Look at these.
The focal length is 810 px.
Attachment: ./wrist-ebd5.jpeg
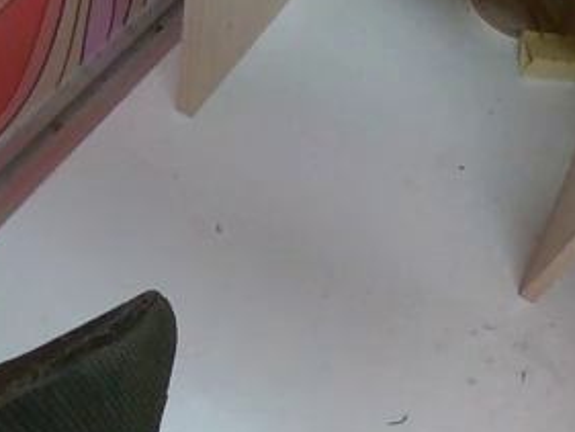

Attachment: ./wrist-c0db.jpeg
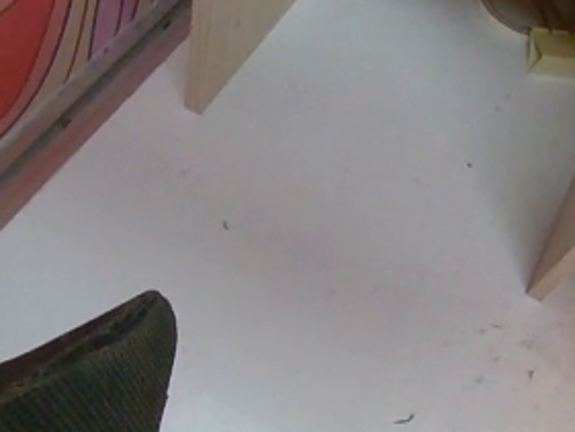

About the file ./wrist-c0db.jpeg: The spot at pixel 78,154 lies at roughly 50.7 cm from the camera.
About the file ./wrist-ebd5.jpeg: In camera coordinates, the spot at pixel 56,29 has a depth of 54.8 cm.
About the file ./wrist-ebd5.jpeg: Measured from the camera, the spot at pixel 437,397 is 46.4 cm away.
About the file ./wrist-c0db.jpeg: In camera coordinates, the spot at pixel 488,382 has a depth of 46.8 cm.
